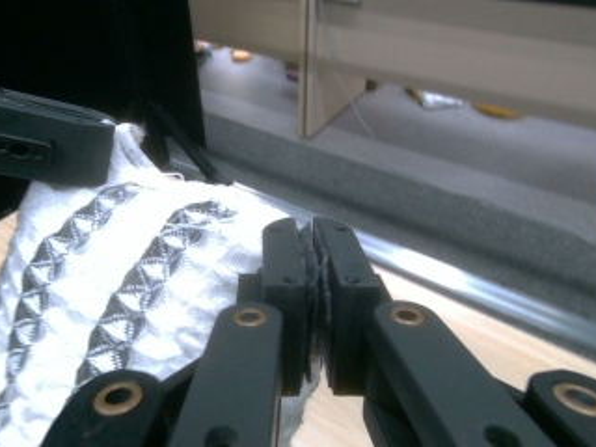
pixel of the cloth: (131, 270)
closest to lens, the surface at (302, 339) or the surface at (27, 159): The surface at (302, 339).
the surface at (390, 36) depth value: 1405 mm.
